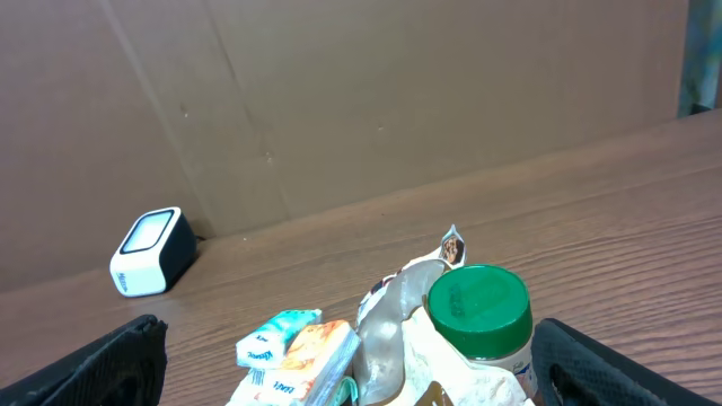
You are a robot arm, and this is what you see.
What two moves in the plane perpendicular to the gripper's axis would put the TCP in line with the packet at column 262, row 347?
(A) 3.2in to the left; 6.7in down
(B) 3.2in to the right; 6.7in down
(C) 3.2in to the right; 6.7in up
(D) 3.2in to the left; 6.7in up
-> A
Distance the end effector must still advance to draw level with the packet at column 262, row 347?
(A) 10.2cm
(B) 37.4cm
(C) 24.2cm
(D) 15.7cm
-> D
